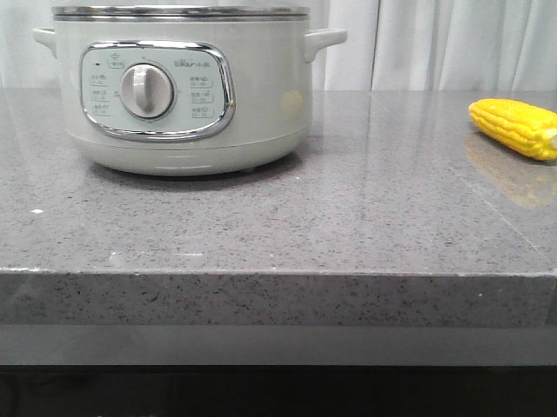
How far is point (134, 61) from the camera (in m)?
0.32
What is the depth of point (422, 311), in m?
0.26
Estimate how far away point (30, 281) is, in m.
0.26
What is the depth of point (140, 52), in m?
0.31
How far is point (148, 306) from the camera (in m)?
0.26
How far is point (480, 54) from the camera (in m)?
0.81
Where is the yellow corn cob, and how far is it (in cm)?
(525, 129), 41.8 cm
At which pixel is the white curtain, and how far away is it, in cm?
(388, 45), 80.1 cm
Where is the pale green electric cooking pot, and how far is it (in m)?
(151, 90), 0.316 m
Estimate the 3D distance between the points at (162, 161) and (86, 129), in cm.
7.6
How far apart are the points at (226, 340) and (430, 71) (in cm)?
73.5
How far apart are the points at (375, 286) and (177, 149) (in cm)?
18.8
